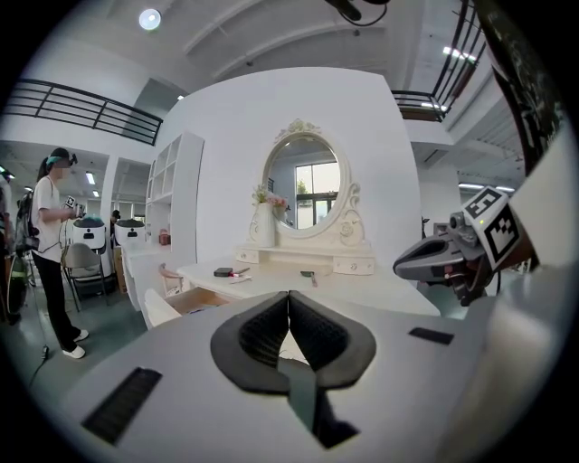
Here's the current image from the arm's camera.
Query: So is the spot at pixel (178,160) further from the camera than 70 centimetres, would you say?
Result: yes
Query: farther from camera: the spot at pixel (198,292) or the spot at pixel (267,249)?
Result: The spot at pixel (267,249), it's more distant.
Query: The spot at pixel (377,289) is how far from the camera (centimeters)?
Result: 37.1 centimetres or so.
Query: Tell me the distance between the spot at pixel (198,292) and the spot at pixel (178,160). Give it in centimeters.
Result: It comes to 118.1 centimetres.
Query: Estimate depth: the spot at pixel (187,252). Give it in centimeters.
Result: Looks like 109.5 centimetres.
Query: In this photo, does the spot at pixel (307,227) lie less than 30 centimetres from the point the shot was taken from?
Result: no
Query: How far does the camera sit from the spot at pixel (206,144) (centimeters)?
Result: Roughly 117.9 centimetres from the viewpoint.
Query: The spot at pixel (187,252) to the spot at pixel (377,289), how far (centimeters)?
Result: 142.0 centimetres or so.
